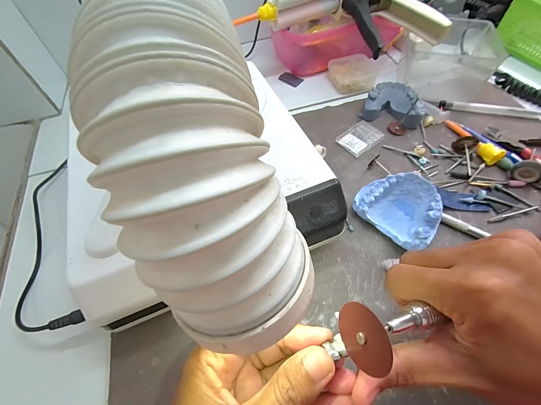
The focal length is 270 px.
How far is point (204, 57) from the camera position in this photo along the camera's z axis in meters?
0.072

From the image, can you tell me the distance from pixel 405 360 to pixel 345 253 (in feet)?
0.354

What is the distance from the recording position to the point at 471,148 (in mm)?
285

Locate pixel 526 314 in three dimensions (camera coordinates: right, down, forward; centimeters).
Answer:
(11.3, 4.9, 11.7)

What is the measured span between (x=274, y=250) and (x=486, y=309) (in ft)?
0.336

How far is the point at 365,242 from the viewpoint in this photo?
0.798 ft

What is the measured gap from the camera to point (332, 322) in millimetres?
208

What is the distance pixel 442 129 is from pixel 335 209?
0.214 metres

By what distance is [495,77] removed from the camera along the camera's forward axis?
35.0 cm

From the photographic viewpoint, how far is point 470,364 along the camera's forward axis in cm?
13.0

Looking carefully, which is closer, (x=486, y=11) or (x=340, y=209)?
(x=340, y=209)

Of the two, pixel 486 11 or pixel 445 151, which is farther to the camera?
pixel 486 11

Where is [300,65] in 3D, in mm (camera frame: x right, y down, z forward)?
(44, -198, 386)

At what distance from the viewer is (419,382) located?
13.3 centimetres

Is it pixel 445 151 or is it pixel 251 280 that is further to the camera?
pixel 445 151

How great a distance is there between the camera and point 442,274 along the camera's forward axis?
13.6 centimetres

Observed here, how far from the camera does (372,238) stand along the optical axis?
245 millimetres

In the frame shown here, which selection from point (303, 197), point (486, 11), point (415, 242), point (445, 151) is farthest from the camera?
point (486, 11)

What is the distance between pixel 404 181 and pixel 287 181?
0.114 m

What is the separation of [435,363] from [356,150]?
0.215m

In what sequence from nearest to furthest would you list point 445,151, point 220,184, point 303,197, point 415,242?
point 220,184
point 303,197
point 415,242
point 445,151

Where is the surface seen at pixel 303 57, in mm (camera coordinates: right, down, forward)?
(47, -207, 382)

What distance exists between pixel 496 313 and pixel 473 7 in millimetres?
535
